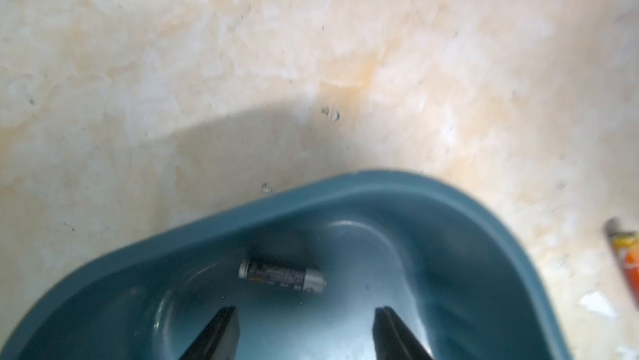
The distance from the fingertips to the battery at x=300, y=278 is 33 mm.
